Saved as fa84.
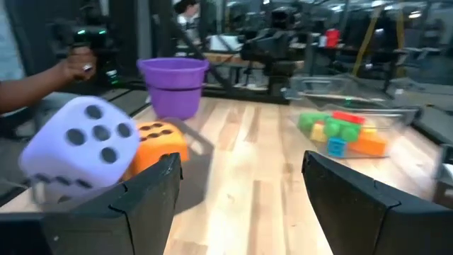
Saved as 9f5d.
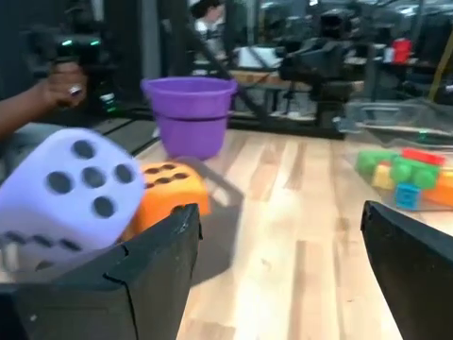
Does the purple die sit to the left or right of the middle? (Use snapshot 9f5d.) Left
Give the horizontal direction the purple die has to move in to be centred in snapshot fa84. Right
